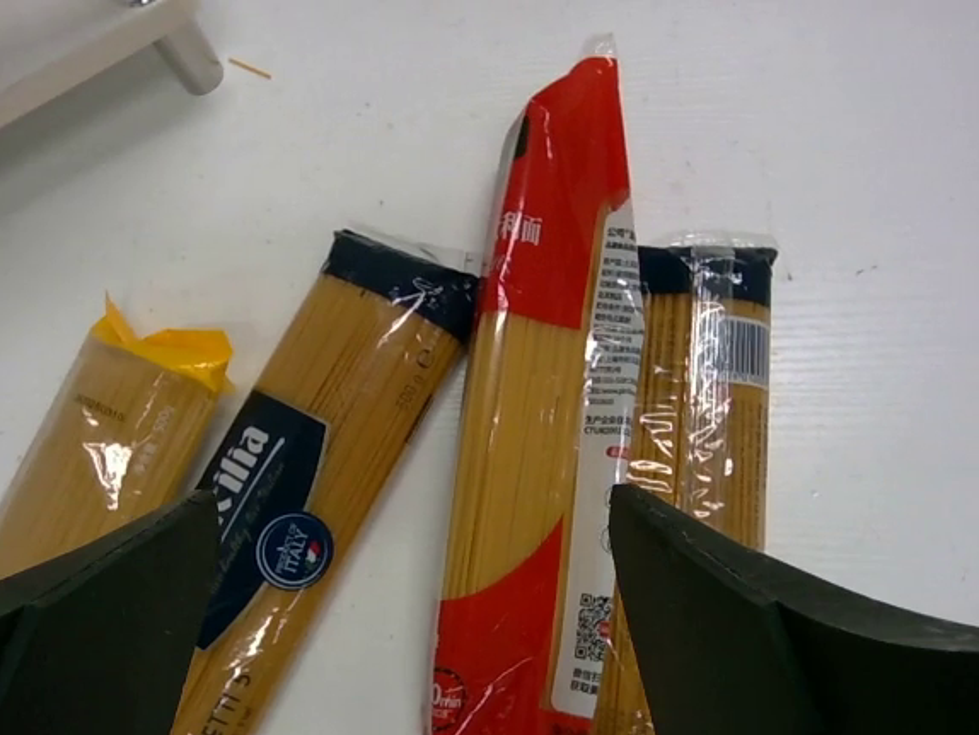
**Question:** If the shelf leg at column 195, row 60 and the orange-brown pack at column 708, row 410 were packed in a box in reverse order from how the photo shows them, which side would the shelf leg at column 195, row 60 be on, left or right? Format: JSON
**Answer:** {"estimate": "right"}

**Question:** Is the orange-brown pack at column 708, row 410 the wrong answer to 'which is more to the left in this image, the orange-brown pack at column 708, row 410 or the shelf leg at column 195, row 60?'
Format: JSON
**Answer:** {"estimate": "yes"}

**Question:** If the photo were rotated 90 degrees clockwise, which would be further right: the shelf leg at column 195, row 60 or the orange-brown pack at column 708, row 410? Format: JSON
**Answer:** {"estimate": "the shelf leg"}

